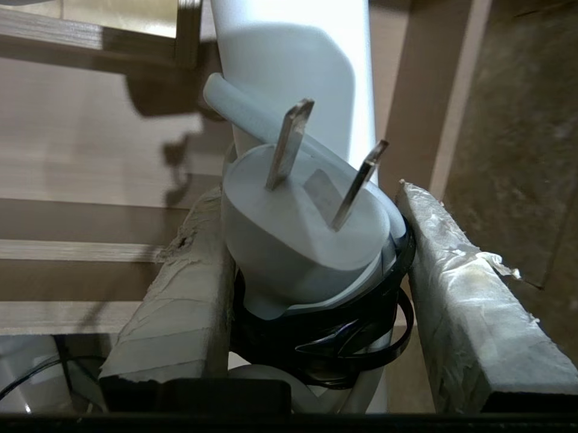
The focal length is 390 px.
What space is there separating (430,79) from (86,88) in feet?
1.213

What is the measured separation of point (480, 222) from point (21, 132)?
1.848ft

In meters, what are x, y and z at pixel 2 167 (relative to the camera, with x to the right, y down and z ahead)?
(-0.307, -0.052, 0.411)

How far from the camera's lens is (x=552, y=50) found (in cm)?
42.4

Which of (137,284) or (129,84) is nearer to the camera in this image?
(137,284)

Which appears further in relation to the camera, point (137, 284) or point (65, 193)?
point (65, 193)

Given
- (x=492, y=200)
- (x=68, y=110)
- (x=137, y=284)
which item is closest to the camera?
(x=137, y=284)

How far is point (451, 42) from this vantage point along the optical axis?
0.397 m

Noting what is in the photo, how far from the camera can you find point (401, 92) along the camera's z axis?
1.559ft

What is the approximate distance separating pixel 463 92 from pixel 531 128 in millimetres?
120

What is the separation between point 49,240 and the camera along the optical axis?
0.356m

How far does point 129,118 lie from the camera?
428 mm

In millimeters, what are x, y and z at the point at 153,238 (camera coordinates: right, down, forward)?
(-137, 22, 394)

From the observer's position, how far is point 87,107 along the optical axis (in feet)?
1.360

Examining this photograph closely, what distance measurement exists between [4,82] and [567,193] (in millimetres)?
590

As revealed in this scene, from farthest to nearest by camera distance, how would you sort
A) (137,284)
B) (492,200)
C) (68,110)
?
(492,200) > (68,110) > (137,284)

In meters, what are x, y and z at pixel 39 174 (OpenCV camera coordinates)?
(-0.274, -0.047, 0.423)

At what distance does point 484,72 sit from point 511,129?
0.303 feet

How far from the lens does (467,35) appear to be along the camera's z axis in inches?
14.89

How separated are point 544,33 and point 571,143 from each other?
0.131 m

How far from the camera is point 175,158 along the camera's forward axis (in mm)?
454

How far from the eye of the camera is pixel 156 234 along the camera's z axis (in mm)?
400

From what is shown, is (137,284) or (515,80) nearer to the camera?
(137,284)
